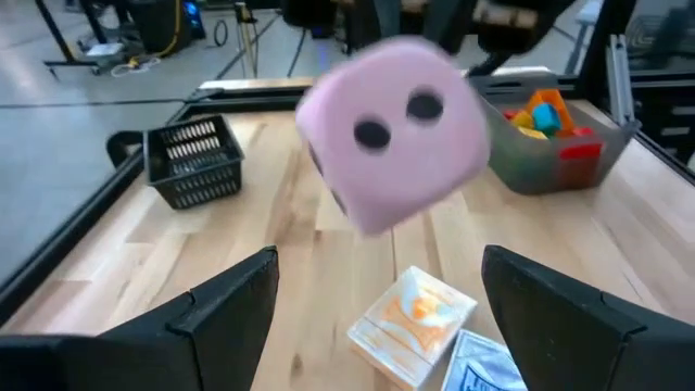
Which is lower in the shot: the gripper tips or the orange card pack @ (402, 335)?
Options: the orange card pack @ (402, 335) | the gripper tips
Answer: the orange card pack @ (402, 335)
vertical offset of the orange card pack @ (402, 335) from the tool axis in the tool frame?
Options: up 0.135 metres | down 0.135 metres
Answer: down 0.135 metres
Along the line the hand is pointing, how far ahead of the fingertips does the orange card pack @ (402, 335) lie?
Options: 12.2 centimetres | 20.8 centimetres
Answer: 12.2 centimetres
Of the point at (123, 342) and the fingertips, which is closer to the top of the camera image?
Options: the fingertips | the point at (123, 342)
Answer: the fingertips
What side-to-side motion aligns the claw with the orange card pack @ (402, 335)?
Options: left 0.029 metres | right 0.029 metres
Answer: right 0.029 metres
